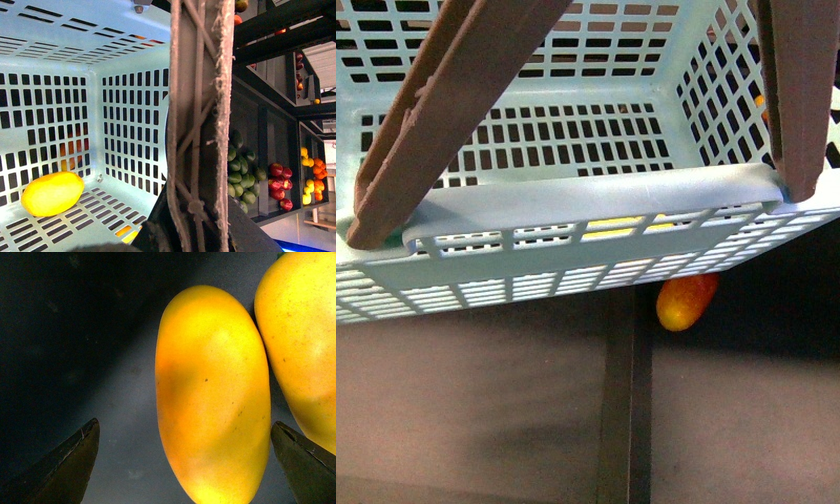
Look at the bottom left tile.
the mango near (213, 394) vertical offset from gripper line, gripper frame: up 2 cm
the mango near (213, 394) lateral offset relative to the gripper: right 1 cm
the mango near (213, 394) z-depth: 8 cm
